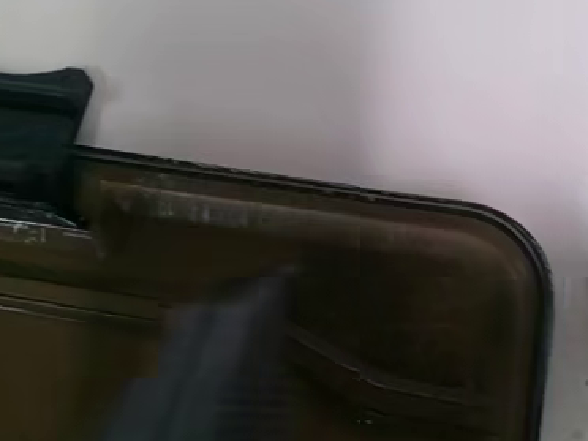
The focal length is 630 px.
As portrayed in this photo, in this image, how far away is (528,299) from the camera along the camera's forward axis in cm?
9.7

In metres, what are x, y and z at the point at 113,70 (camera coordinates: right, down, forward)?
(-0.034, -0.028, 0.122)

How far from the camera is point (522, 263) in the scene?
97 mm

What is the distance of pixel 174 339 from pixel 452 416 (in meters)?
0.04

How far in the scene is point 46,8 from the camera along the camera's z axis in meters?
0.13

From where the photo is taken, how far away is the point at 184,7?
125 mm

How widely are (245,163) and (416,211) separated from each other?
0.03m

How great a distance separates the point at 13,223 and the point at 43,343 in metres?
0.02

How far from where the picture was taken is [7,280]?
111mm

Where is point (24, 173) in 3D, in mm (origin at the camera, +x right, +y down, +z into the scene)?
(-46, -8, 113)

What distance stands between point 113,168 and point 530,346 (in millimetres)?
76

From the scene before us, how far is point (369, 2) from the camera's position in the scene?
121 mm

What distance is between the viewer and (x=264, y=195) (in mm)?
105

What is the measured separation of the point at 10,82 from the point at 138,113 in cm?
2.5

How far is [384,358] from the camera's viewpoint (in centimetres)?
9.8

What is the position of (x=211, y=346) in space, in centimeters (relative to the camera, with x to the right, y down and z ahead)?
(-1.0, 1.5, 7.4)

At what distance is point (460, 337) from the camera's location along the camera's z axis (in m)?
0.10
